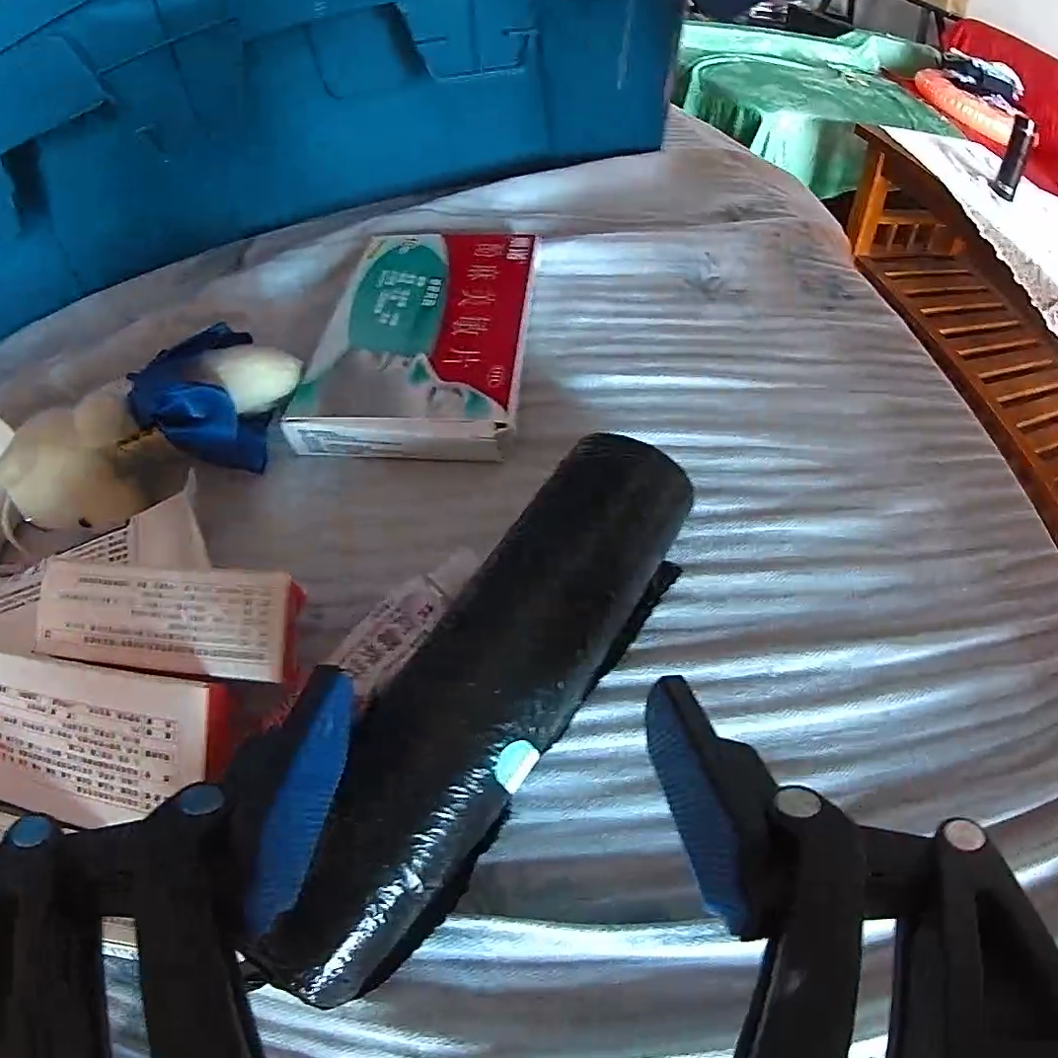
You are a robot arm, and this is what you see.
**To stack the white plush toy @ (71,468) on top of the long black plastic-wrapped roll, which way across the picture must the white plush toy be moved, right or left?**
right

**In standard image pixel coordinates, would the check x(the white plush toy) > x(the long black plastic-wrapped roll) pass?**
no

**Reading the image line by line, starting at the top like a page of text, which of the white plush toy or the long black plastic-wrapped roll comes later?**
the long black plastic-wrapped roll

